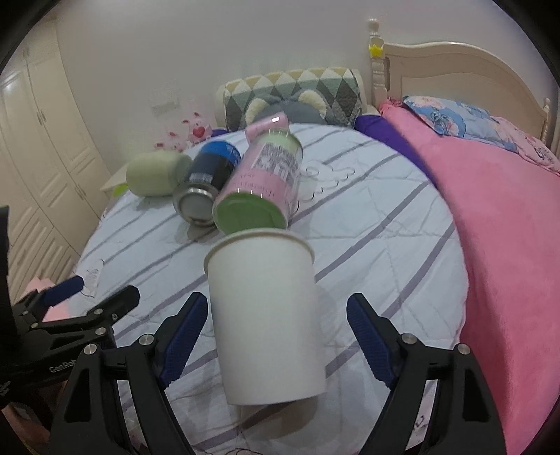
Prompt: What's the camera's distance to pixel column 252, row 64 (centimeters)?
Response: ~87.1 centimeters

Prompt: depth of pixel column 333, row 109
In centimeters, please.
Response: ~80.7 centimeters

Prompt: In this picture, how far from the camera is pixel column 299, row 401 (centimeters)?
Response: ~10.5 centimeters

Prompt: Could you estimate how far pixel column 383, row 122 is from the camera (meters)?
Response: ~0.716 meters

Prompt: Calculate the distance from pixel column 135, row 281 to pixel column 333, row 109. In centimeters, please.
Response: ~95.8 centimeters

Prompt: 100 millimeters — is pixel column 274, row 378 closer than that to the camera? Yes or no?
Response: yes

